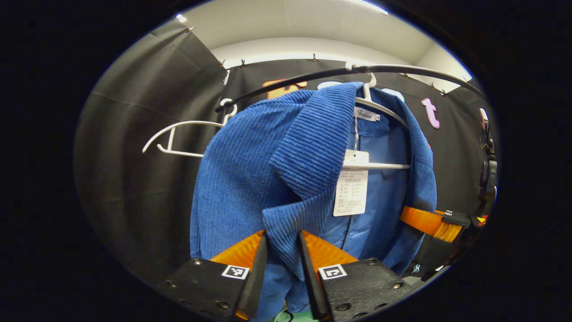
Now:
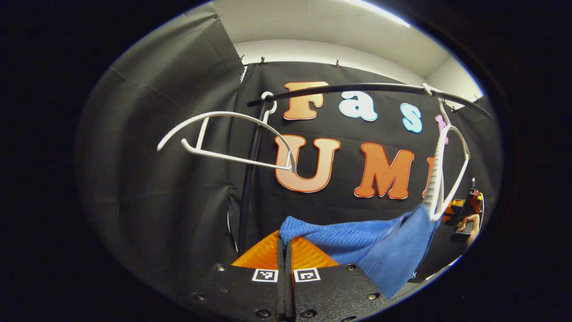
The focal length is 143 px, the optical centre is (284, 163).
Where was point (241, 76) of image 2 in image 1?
[225, 80]
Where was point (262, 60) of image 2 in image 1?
[243, 62]
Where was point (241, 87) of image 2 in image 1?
[225, 91]
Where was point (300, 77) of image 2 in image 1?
[277, 74]
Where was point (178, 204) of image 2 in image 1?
[175, 199]
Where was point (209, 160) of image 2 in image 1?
[200, 160]
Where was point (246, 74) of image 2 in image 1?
[229, 77]
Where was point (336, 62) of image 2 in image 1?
[313, 56]
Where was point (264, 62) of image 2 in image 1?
[244, 64]
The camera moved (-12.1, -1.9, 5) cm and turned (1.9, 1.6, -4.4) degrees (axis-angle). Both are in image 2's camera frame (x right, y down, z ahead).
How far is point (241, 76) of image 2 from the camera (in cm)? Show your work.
Same point in image 1: (225, 80)
Lens distortion: too large to triangulate
Depth: about 85.4 cm
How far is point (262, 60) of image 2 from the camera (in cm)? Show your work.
Same point in image 1: (243, 62)
Lens distortion: too large to triangulate
Depth: about 84.9 cm
